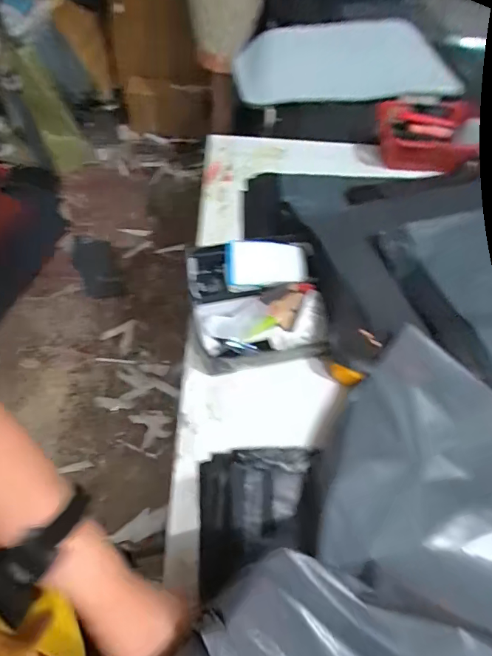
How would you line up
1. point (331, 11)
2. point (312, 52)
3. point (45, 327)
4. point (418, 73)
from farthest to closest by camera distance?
point (45, 327) → point (418, 73) → point (312, 52) → point (331, 11)

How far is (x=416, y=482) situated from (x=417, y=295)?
296 millimetres

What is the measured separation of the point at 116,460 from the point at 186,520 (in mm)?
994

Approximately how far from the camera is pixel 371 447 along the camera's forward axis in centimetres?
55.2

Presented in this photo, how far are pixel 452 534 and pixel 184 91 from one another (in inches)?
73.95

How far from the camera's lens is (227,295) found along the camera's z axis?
0.651 m

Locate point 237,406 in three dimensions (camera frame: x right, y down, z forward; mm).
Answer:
(-12, 111, 596)

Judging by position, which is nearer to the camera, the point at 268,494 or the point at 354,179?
the point at 268,494

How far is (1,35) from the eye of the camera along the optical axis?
1.368 m

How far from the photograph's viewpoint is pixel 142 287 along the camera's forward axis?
5.738 feet

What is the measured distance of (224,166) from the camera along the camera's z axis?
2.685 feet

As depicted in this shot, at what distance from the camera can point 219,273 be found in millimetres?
704

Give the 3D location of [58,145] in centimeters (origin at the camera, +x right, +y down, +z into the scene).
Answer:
(-100.1, -97.3, 225.8)

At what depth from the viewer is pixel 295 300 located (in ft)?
2.145

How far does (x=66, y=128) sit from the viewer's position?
229.9 cm

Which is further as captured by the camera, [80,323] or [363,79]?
[80,323]

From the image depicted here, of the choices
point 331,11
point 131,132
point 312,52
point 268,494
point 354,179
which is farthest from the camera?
point 131,132

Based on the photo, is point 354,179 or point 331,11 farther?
point 331,11

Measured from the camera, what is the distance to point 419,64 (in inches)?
48.06

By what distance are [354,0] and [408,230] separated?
2.092 ft

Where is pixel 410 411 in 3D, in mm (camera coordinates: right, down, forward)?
(223, 113, 573)

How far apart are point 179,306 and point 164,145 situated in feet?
2.903

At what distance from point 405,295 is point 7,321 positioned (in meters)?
1.563
